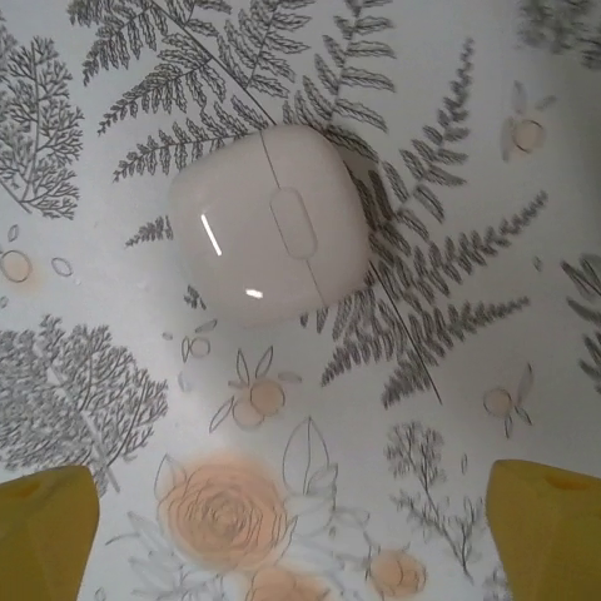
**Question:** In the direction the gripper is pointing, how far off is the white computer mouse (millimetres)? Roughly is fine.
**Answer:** Roughly 42 mm.

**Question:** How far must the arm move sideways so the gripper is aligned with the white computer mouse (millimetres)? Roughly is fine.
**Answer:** Left by 5 mm.

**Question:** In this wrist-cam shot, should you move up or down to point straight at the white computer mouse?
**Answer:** Up.

